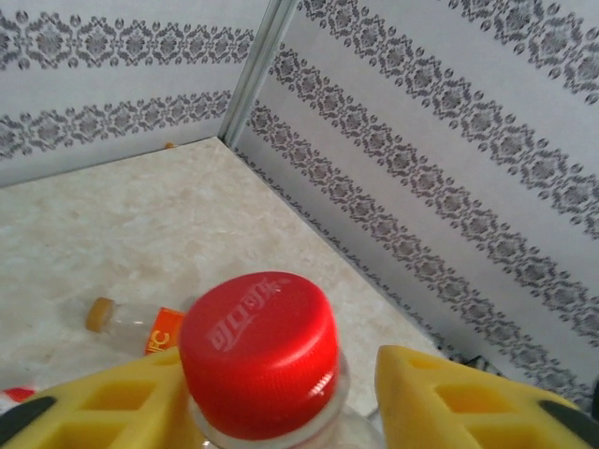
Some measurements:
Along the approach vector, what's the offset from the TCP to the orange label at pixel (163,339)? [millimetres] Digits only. 253
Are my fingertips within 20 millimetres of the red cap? no
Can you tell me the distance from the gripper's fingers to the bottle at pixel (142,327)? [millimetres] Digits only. 436
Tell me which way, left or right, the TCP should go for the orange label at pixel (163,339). left
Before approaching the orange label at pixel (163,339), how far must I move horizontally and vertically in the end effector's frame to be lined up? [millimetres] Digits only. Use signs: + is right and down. (-152, 229)
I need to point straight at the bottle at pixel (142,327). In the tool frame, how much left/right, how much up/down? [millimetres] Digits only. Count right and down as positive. (-197, 252)
